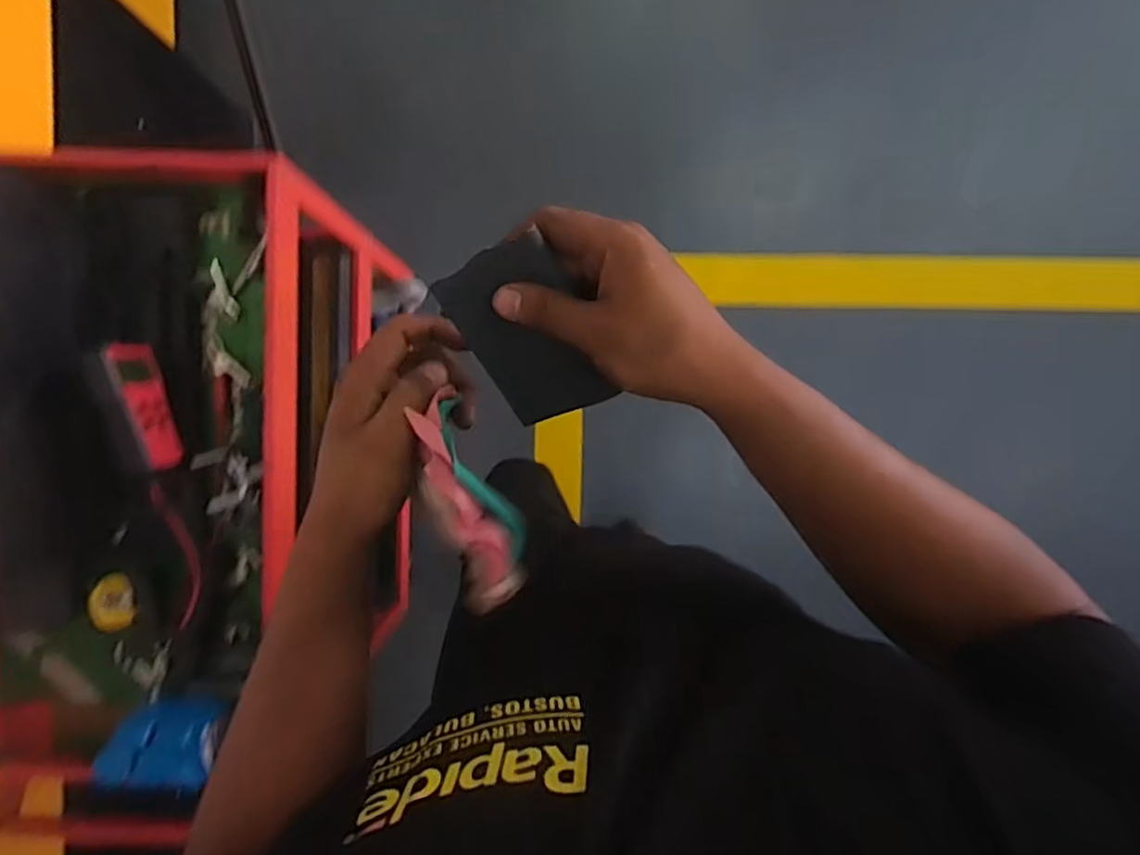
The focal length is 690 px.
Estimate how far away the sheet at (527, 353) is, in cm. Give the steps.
Endpoints: (481, 251), (587, 407)
Actual size ≈ 10.6 cm
Size in pixels = sqrt((587 - 481)^2 + (407 - 251)^2) = 189 px
Distance = focal length * actual size / size in pixels = 690 * 10.6 / 189 = 38.7 cm
